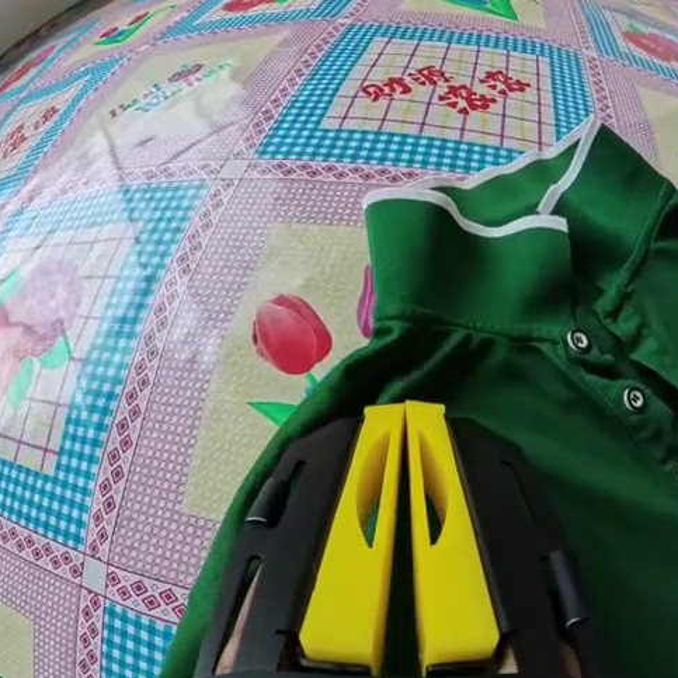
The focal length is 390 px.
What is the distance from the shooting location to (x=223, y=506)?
18.2cm

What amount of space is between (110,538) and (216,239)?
7.34 inches

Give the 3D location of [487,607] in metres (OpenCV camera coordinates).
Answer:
(0.026, 0.048, 0.056)

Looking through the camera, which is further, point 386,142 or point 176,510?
point 386,142

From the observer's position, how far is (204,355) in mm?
216

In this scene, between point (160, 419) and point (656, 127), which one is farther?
point (656, 127)

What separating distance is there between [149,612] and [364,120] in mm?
348

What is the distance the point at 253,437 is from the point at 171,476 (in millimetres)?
51

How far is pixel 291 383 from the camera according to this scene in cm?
20.3

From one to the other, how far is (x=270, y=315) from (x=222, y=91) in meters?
0.253

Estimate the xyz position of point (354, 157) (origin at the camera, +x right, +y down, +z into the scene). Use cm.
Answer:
(0.7, -12.7, 26.7)

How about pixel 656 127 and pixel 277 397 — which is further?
pixel 656 127

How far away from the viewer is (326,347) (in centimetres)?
20.8

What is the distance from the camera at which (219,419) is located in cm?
20.0

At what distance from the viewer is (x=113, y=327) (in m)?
0.236

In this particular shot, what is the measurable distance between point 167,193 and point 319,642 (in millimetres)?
301

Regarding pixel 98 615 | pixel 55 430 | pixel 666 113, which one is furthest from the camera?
pixel 666 113

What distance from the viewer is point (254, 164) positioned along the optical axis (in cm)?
27.6

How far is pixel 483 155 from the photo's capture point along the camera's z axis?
258 mm

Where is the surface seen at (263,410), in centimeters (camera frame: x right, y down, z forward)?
(-3.9, 3.5, 19.8)

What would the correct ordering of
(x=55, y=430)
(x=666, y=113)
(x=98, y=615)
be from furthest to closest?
(x=666, y=113) → (x=55, y=430) → (x=98, y=615)

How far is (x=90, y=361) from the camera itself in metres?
0.229

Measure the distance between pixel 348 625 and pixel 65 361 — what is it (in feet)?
0.842
